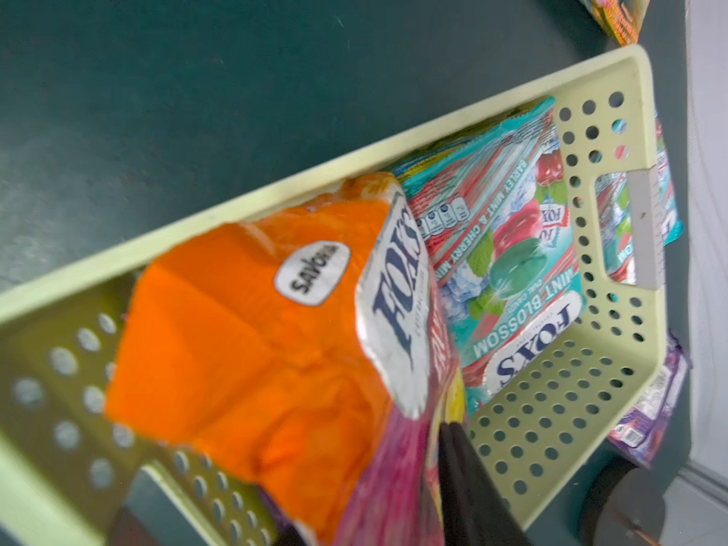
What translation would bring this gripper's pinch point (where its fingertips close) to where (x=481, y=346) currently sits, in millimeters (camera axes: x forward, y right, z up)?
(136, 82, -4)

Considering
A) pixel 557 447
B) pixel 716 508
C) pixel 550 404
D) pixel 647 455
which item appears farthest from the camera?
pixel 716 508

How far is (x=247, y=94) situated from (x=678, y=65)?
1.639 ft

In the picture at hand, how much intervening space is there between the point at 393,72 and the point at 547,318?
8.68 inches

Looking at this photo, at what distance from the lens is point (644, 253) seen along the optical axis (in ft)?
0.657

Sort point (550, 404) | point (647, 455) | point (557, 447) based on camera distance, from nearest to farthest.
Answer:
point (557, 447) → point (550, 404) → point (647, 455)

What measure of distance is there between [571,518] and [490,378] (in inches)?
10.02

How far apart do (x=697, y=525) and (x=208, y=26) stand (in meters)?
0.824

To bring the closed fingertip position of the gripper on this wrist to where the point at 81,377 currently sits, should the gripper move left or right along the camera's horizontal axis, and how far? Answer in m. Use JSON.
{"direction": "left", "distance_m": 0.105}

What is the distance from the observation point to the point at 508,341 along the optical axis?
0.243m

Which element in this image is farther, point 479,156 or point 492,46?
point 492,46

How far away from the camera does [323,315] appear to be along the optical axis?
69mm

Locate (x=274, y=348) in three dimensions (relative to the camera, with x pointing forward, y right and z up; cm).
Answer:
(6.4, -1.7, -1.4)

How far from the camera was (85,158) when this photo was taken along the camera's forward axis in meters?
0.158

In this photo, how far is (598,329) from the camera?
0.260 meters

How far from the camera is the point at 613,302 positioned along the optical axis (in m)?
0.241

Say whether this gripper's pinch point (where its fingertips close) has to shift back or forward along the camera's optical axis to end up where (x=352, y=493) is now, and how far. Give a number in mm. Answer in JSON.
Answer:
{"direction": "back", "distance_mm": 39}

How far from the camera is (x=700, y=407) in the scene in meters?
0.469

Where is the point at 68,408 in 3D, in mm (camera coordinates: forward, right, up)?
(109, -93, -40)

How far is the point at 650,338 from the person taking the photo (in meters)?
0.228

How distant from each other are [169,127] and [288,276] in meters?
0.143

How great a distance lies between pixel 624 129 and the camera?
0.588 ft

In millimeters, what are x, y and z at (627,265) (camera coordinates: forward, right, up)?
(229, 217, 5)

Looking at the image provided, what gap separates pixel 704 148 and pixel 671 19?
0.158 m

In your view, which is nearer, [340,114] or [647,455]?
[340,114]

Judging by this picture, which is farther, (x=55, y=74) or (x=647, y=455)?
(x=647, y=455)

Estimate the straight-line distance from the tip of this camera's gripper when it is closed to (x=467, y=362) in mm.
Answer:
150
